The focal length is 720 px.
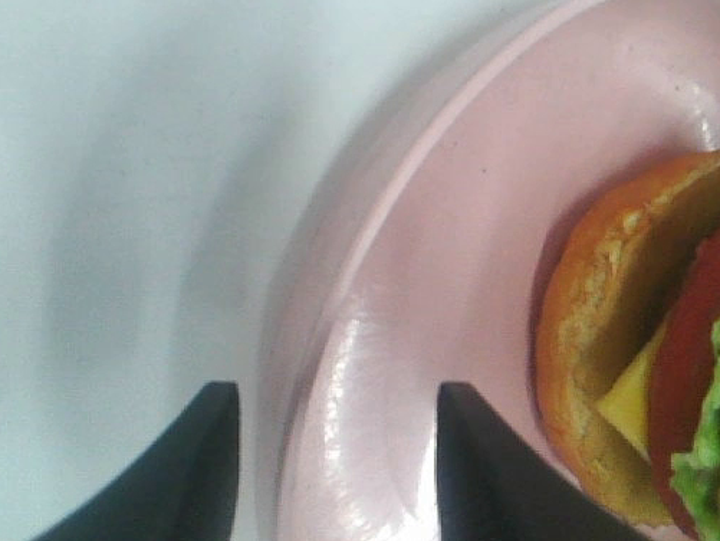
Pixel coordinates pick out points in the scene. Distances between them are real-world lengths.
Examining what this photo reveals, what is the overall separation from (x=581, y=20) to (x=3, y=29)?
0.394ft

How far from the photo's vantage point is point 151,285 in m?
0.13

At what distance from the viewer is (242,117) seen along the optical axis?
0.14 metres

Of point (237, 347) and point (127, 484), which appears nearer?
point (127, 484)

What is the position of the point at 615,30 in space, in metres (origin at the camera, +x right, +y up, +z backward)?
(0.060, 0.056, -0.169)

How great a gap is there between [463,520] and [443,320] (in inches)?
2.79

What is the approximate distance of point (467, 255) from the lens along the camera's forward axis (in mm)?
172

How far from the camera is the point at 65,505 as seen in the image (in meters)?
0.14

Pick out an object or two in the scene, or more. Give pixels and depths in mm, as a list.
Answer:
- pink plate (456, 216): 167 mm
- burger (686, 405): 153 mm

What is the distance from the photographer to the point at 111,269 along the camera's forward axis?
0.424ft

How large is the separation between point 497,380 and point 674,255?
0.171ft

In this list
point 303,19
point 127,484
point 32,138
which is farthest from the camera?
point 303,19

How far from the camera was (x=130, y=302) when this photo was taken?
13.3 centimetres

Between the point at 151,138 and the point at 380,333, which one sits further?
the point at 380,333

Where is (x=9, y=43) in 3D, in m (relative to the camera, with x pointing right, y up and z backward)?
(-0.055, 0.036, -0.111)

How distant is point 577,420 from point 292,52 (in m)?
0.11

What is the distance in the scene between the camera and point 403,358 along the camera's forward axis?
16.8 cm

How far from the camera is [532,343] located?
0.19 meters
